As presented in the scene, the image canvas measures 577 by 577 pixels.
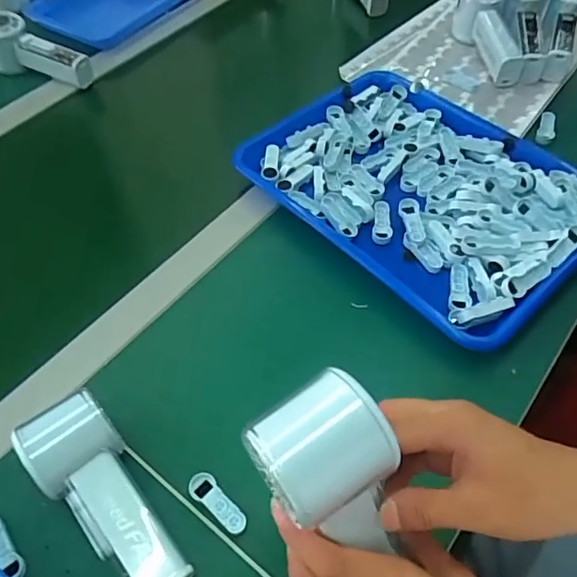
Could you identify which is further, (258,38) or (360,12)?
(258,38)

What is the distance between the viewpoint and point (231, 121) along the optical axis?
1.065 metres

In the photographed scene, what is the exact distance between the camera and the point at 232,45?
944 millimetres

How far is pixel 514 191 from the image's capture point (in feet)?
1.805

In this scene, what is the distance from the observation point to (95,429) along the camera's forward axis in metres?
0.372

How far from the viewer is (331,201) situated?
548 mm

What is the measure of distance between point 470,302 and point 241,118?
737 millimetres

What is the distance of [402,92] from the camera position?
2.123 feet

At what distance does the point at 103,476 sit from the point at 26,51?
1.792 feet

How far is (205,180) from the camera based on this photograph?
1100mm

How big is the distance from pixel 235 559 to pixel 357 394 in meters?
0.191

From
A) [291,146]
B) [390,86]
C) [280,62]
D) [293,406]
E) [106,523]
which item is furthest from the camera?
[280,62]

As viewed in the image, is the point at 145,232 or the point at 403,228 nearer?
the point at 403,228

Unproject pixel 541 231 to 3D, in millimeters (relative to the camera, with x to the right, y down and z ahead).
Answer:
(238, -54, 508)

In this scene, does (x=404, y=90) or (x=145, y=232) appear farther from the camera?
(x=145, y=232)

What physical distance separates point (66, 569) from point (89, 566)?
0.016 meters

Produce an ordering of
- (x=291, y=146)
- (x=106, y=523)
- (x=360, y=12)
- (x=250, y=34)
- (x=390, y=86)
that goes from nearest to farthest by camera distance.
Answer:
(x=106, y=523), (x=291, y=146), (x=390, y=86), (x=360, y=12), (x=250, y=34)

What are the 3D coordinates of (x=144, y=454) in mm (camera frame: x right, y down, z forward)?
(-109, 125, 405)

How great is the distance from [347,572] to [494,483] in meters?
0.087

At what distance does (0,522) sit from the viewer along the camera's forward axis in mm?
373

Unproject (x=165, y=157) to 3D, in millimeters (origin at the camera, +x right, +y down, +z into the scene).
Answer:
(-233, -249, 1016)

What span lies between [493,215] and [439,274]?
0.082 m

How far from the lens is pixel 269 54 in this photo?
3.373 ft
